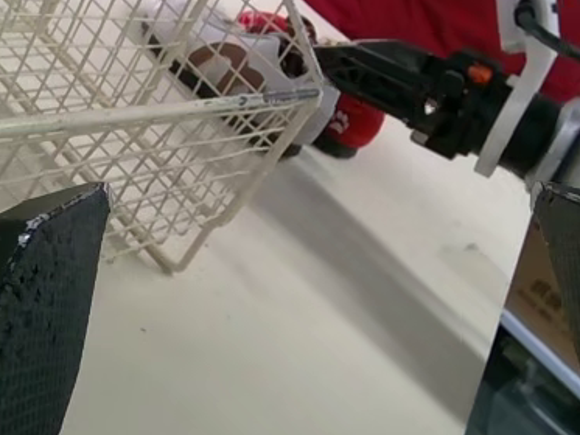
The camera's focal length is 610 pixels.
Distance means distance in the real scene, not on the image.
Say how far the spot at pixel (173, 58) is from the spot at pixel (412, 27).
approximately 85.1 cm
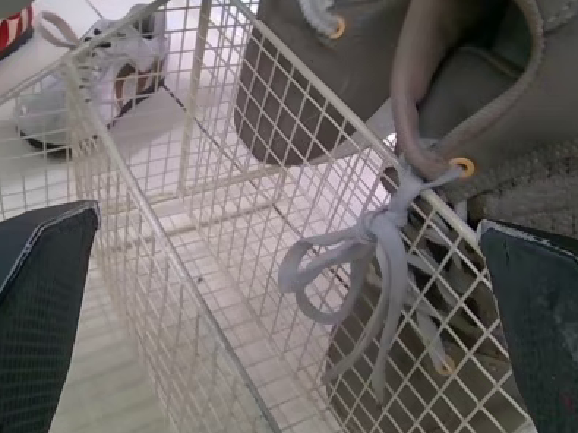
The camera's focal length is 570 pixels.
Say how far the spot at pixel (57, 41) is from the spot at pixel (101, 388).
approximately 33.6 cm
